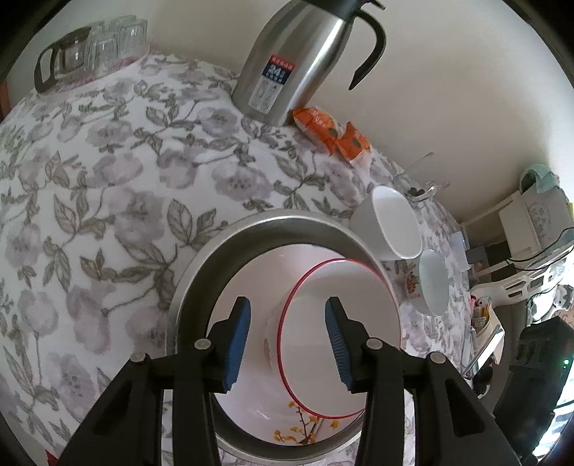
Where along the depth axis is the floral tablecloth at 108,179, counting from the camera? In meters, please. 0.178 meters
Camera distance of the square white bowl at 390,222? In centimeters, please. 33.7 centimeters
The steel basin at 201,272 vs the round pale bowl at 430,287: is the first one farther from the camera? no
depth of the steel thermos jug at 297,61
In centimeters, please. 21.5 centimeters
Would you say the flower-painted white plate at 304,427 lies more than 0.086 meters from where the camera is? yes
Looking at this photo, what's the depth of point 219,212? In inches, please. 9.1 inches
